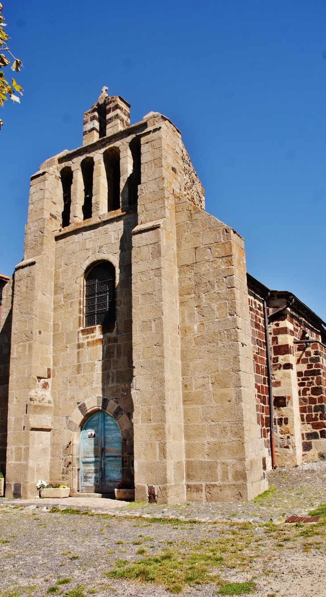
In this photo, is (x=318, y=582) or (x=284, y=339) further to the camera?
(x=284, y=339)

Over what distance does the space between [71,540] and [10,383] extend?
19.0 feet

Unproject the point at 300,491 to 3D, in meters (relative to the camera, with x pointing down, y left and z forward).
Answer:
(3.71, -2.65, 9.50)

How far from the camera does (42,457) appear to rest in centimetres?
1109

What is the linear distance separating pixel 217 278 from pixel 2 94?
5843 millimetres

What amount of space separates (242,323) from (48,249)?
572 cm

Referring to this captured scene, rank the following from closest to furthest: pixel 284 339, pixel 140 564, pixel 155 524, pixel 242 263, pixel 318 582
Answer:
1. pixel 318 582
2. pixel 140 564
3. pixel 155 524
4. pixel 242 263
5. pixel 284 339

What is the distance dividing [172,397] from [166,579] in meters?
4.85

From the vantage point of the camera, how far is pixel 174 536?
21.0 ft

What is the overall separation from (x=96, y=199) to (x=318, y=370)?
7.49 m

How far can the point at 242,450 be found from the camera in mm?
8922

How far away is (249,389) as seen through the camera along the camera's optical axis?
9.63 meters

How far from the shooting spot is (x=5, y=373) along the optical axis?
12961 millimetres

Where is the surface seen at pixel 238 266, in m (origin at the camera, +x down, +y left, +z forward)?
(-0.65, -1.57, 10.24)

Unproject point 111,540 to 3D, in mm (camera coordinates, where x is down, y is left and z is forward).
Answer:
(3105, 664, 6355)

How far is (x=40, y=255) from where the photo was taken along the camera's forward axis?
12539 mm

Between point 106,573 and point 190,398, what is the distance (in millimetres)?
5008

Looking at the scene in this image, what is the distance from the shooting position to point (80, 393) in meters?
11.3

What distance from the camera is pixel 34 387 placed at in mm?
11312

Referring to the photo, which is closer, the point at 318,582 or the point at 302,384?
the point at 318,582

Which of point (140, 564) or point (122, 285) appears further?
point (122, 285)

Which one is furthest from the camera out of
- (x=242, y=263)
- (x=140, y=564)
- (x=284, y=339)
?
(x=284, y=339)

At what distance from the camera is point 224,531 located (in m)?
6.50
